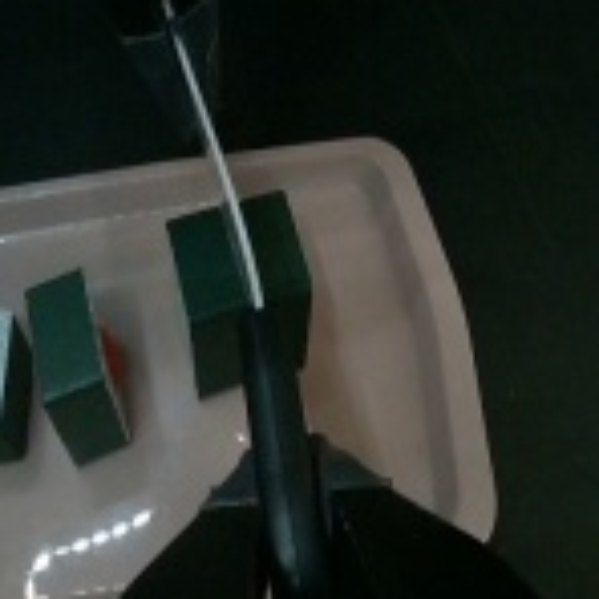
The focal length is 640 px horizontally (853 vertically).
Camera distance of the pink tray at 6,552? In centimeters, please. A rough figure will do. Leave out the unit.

20

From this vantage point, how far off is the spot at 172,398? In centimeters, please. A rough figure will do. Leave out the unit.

23

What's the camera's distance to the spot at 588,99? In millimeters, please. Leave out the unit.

307

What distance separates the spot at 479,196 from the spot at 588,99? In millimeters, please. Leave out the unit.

74

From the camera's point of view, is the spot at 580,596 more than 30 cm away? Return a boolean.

False

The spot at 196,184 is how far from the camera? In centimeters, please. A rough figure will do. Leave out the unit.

27

